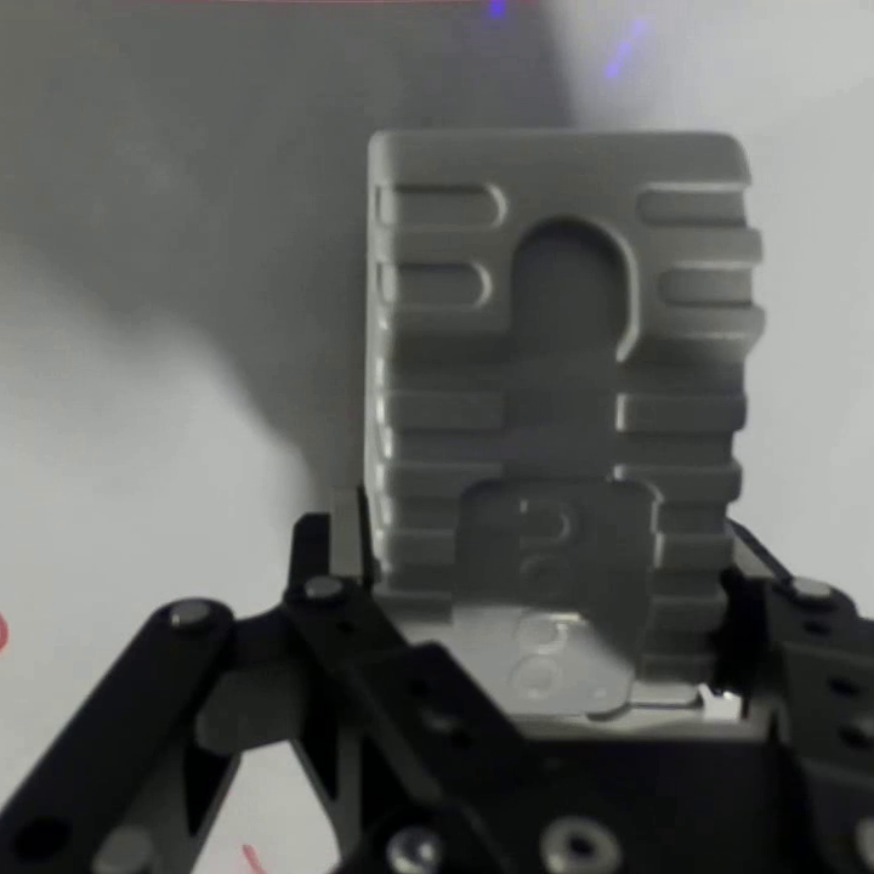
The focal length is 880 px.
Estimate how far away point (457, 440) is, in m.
0.13
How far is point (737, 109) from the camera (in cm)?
18.7
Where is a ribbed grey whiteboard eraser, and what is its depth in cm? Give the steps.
Location: (566, 319)
Edge pixels: (367, 421), (742, 425)
Apparent size = sqrt((742 - 367)^2 + (425 - 421)^2) = 375 px
True size ≈ 5.6 cm
Depth = focal length * true size / apparent size = 880 * 5.6 / 375 = 13.1 cm
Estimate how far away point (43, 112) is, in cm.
18.1
